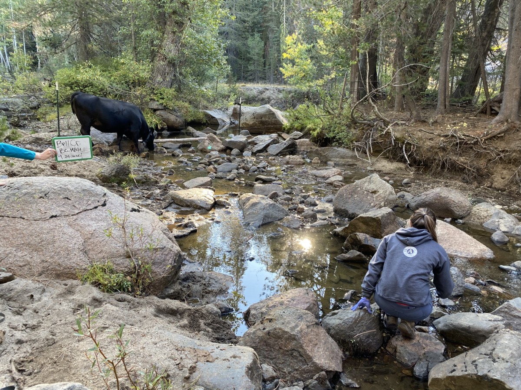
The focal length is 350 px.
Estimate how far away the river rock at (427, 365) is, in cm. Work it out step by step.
Endpoints: (438, 353), (414, 376)
Real size ≈ 32.0 cm
Size in the image = √((438 - 414)² + (376 - 353)²) = 33 px
Distance = focal length · real size / size in the image = 350 · 32.0 / 33 = 339.4 cm
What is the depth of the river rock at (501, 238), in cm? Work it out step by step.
Endpoints: (494, 231), (506, 243)
Real size ≈ 30.7 cm
Size in the image = √((506 - 494)² + (243 - 231)²) = 17 px
Distance = focal length · real size / size in the image = 350 · 30.7 / 17 = 632.1 cm
